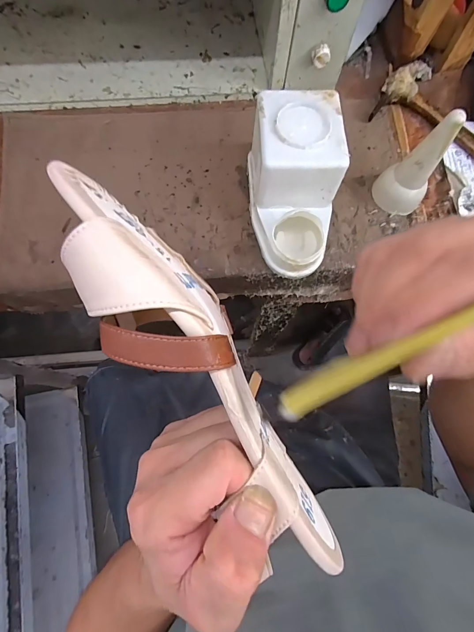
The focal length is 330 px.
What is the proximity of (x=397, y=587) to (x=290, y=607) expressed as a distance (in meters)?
0.078

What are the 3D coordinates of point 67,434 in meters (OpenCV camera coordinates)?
(-0.438, 0.306, 0.860)

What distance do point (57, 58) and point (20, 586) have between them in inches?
34.14

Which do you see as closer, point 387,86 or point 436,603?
point 436,603

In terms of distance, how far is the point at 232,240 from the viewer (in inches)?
18.37

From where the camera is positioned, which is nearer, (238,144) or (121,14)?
(238,144)

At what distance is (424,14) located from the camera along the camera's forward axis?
1.596ft

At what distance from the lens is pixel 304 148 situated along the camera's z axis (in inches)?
14.79

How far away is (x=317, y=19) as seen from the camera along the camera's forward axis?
0.438 metres

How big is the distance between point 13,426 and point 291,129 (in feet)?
2.214

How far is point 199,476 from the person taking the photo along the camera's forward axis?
133 mm

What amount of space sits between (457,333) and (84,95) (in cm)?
61.9

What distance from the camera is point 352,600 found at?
239 mm

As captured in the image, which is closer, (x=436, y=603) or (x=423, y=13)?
(x=436, y=603)

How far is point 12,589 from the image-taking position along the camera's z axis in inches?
21.47

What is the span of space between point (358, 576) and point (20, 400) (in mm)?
633

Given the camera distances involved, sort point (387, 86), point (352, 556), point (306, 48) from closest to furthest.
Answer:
point (352, 556)
point (306, 48)
point (387, 86)

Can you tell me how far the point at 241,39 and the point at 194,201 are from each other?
32.3 cm

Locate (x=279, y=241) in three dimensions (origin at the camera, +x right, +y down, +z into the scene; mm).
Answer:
(58, -101, 451)

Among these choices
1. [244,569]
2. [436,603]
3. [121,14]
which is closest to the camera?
[244,569]

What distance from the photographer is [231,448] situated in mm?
140

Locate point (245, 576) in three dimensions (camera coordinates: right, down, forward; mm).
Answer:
(3, 92, 117)

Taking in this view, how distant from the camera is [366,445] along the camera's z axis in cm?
53.2
